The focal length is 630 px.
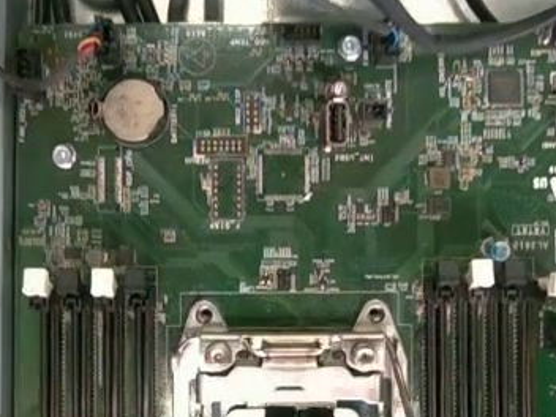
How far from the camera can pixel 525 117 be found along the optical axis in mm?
209

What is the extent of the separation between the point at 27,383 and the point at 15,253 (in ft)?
0.139

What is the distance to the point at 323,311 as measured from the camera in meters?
0.206

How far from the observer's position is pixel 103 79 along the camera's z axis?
0.205 meters

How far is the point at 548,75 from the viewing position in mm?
210

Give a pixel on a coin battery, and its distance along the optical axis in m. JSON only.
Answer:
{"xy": [136, 109], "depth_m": 0.199}

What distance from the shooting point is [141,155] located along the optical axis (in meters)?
0.205

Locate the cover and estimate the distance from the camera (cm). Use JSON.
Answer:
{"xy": [283, 354], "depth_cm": 19.9}

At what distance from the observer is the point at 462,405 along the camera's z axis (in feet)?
0.671

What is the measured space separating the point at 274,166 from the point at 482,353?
0.296ft

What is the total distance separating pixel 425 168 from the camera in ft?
0.682

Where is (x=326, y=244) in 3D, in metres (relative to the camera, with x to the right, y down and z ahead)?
(0.016, 0.012, 0.206)

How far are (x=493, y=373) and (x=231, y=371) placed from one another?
0.276ft

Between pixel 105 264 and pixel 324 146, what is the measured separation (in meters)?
0.081

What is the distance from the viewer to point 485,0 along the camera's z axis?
222 millimetres

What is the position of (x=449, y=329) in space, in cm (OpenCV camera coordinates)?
(5.5, 3.9, 20.4)
